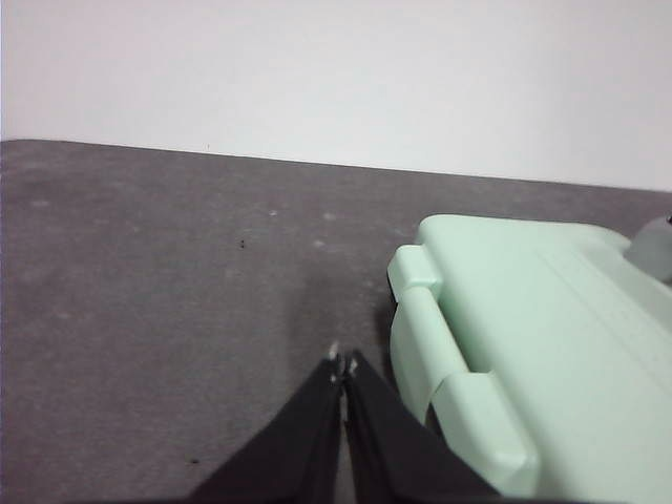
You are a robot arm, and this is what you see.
How far must the jaws travel forward to reach the level of the flat rectangular cover at (547,336)?
Answer:
In the gripper's forward direction, the gap from the tips to the flat rectangular cover at (547,336) measures 90 mm.
In the photo, does the flat rectangular cover at (547,336) appear to the left of the hand? Yes or no?
Answer:
No.
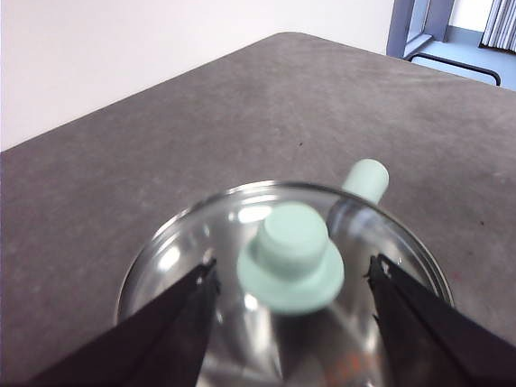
How far must the jaws travel forward to reach the level of the knob at (290,247)?
Answer:
In the gripper's forward direction, the gap from the tips to the knob at (290,247) measures 33 mm.
